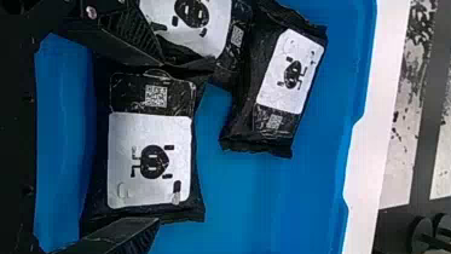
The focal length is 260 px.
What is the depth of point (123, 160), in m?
0.189
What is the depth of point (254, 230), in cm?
29.2
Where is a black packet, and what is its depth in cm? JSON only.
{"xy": [287, 41], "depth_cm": 22.8}
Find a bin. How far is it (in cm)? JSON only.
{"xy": [266, 243], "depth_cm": 29.6}
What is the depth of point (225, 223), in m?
0.273
